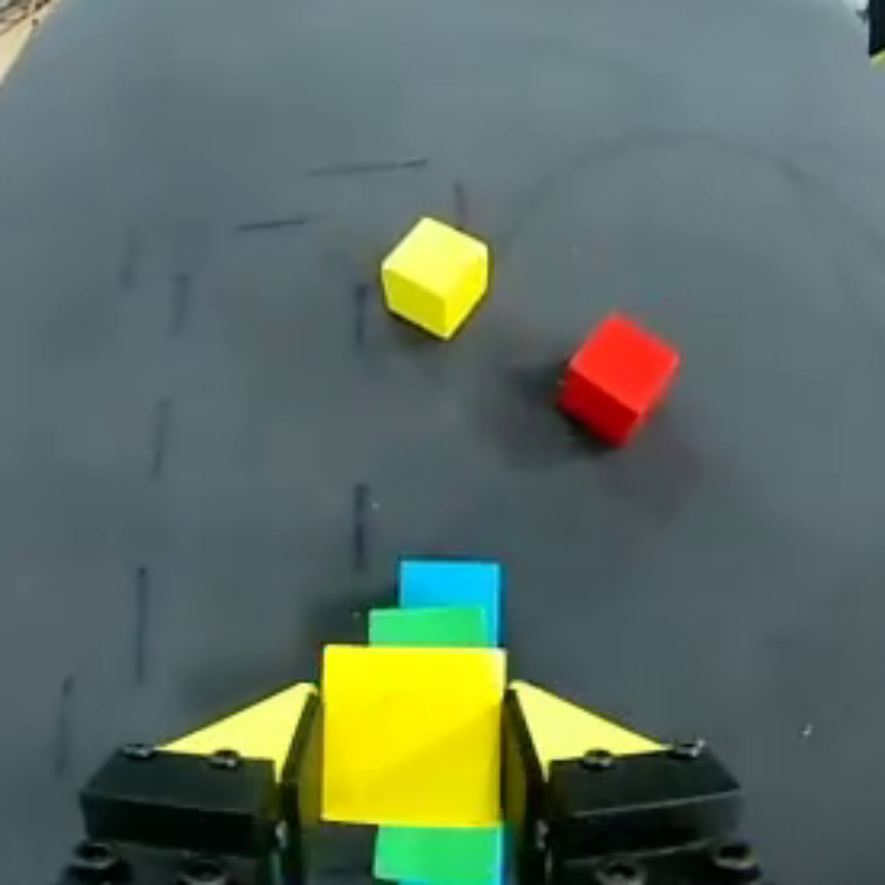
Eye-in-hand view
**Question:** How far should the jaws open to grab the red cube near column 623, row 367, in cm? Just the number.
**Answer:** 3.3

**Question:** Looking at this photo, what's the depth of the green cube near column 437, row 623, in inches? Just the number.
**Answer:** 6.7

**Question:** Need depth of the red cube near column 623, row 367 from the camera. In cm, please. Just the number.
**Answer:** 22.8

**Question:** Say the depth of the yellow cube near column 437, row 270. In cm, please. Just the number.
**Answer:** 25.1

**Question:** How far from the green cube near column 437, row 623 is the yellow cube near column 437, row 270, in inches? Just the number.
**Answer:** 5.4

